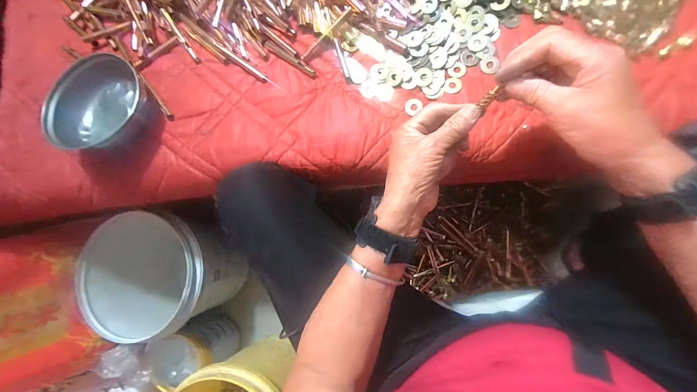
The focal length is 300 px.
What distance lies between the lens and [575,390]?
23.8cm

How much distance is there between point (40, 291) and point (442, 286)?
84.1 cm

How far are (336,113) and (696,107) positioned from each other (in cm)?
39.6

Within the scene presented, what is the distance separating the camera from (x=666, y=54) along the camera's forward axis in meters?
0.332

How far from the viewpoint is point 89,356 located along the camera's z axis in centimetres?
71.2

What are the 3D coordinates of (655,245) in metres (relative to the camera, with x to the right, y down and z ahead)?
(0.258, 0.042, 0.249)

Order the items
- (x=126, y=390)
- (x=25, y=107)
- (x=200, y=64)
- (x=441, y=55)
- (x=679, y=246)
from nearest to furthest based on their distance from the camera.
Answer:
1. (x=679, y=246)
2. (x=441, y=55)
3. (x=200, y=64)
4. (x=25, y=107)
5. (x=126, y=390)

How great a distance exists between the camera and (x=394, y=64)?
1.258ft

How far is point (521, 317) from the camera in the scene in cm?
33.2

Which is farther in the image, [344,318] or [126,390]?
[126,390]

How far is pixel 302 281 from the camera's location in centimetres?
39.3

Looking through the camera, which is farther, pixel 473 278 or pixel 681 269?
pixel 473 278

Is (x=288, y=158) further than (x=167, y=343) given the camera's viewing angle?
No

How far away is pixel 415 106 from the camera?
373 millimetres

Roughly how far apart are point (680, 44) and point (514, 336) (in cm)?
37.4

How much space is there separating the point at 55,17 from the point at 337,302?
0.631 meters

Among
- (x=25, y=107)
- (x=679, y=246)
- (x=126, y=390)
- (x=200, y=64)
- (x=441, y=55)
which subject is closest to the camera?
(x=679, y=246)

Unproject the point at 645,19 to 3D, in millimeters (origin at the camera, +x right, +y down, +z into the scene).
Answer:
(334, -198, 333)

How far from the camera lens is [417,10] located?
38.5 centimetres

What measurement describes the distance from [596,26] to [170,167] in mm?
573

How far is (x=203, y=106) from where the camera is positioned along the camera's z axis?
41.9 centimetres

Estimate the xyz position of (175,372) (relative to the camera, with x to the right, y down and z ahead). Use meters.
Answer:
(-0.436, 0.446, 0.747)

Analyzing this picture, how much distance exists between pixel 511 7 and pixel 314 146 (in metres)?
0.299
